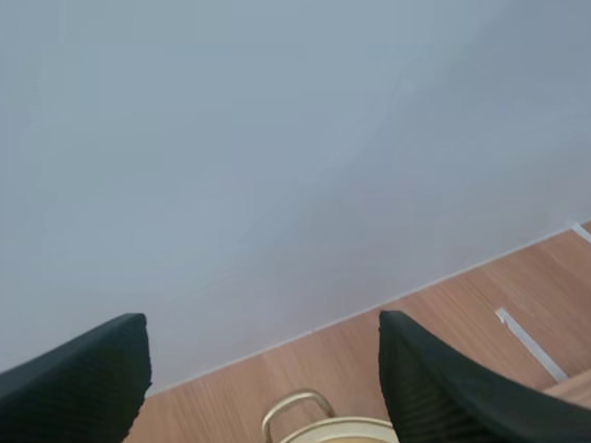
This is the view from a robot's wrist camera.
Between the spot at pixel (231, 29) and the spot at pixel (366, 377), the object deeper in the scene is the spot at pixel (366, 377).
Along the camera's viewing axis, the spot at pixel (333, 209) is 0.32 m out.
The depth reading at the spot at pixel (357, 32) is 0.23 m.
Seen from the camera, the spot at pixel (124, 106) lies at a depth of 0.21 m.
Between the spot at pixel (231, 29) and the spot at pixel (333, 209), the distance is 0.16 m.
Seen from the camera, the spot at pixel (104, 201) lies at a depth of 0.24 m.
